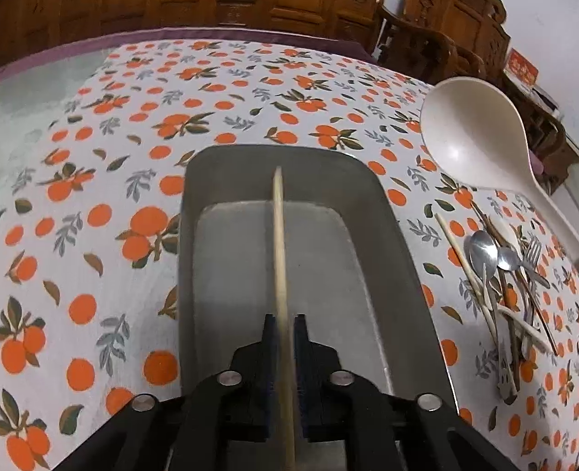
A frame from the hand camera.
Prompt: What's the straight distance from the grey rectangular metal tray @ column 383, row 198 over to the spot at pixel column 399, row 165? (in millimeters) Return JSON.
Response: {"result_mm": 146}

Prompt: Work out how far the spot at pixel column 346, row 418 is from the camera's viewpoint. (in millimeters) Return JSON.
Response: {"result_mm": 64}

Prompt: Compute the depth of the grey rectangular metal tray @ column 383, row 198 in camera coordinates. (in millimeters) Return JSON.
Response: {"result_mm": 173}

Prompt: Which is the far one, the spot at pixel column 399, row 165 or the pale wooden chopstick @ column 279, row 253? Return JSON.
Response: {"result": "spot at pixel column 399, row 165"}

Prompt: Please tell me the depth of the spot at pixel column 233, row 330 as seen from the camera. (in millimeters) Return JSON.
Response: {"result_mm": 154}

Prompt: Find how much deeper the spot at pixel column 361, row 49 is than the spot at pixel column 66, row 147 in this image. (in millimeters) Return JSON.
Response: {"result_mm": 720}

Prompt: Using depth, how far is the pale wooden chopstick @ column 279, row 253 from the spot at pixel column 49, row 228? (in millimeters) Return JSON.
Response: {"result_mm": 183}

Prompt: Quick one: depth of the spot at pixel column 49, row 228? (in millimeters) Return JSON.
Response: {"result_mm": 161}

